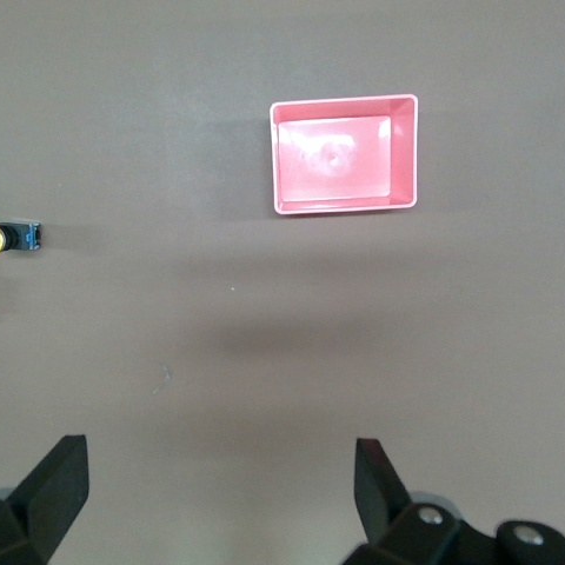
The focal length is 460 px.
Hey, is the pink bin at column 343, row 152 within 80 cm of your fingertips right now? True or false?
True.
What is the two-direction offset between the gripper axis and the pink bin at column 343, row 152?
Right: 11.3 cm; up: 16.7 cm.
